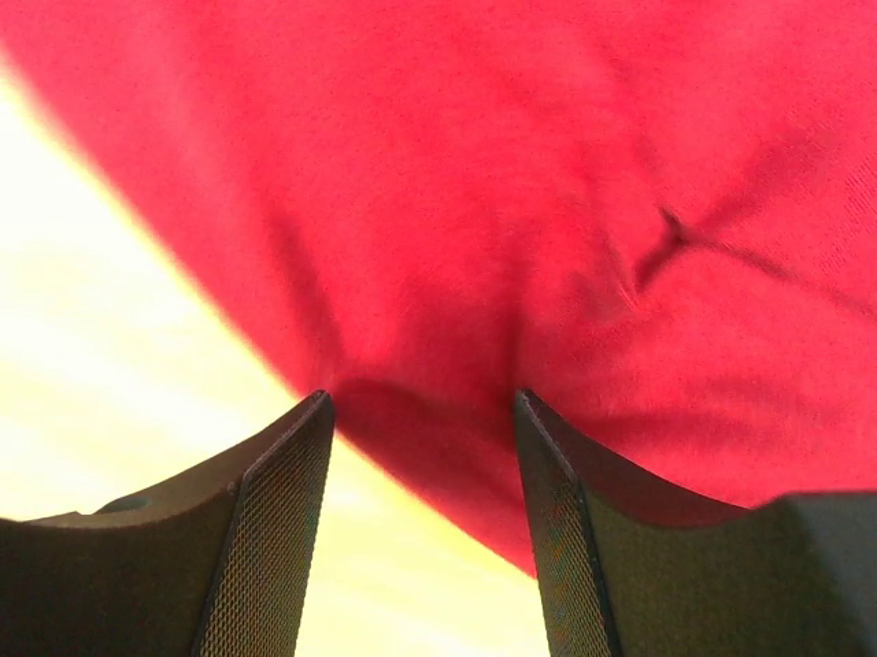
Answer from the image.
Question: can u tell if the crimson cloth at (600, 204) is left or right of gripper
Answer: right

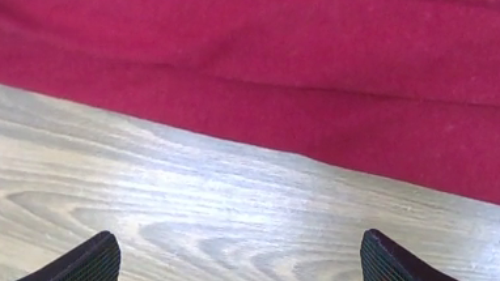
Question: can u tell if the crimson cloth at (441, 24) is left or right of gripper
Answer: right

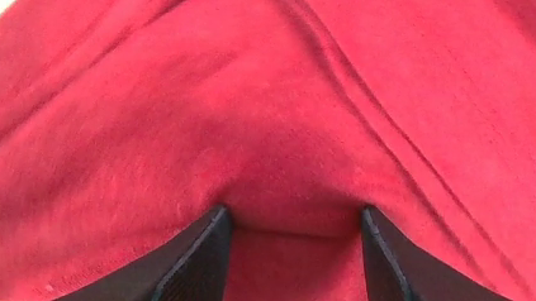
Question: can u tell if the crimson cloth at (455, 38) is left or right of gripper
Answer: right

